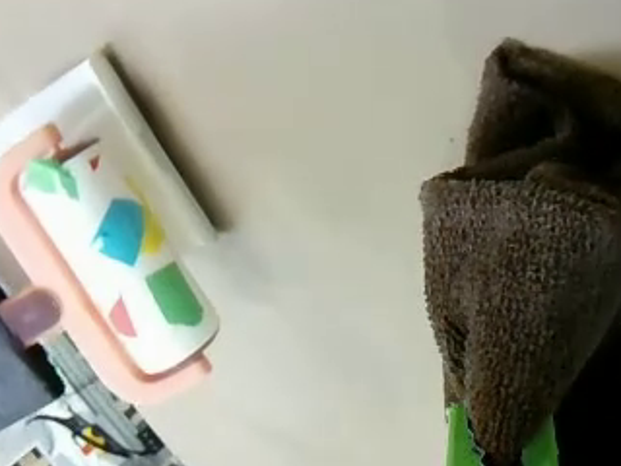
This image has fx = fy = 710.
Estimate the physical length of the white cylindrical container @ [92, 210] from the picture. Measure in centimeters. -> about 9.7 cm
What's the white cylindrical container @ [92, 210]'s width in centimeters? -> about 4.2 cm
What depth does the camera see the white cylindrical container @ [92, 210] at in centimeters? -> about 27.1 cm
